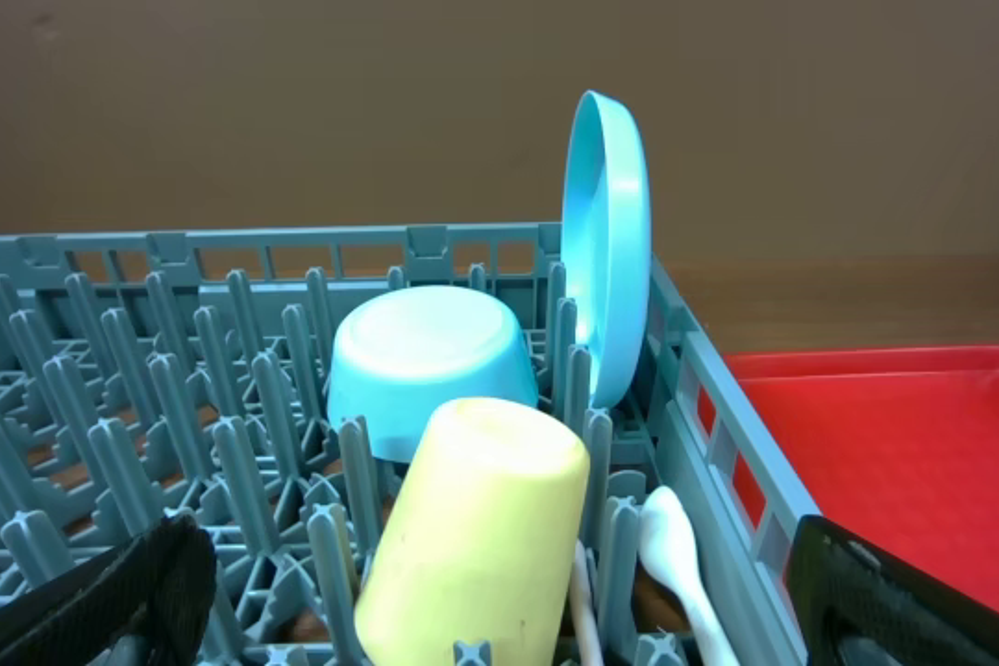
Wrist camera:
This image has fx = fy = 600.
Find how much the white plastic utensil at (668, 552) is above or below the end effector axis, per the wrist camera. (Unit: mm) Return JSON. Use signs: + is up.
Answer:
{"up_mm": -127}
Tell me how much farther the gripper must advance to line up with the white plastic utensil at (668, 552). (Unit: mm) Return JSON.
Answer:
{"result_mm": 122}
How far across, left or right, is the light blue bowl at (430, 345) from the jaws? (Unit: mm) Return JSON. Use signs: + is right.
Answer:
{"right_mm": -36}
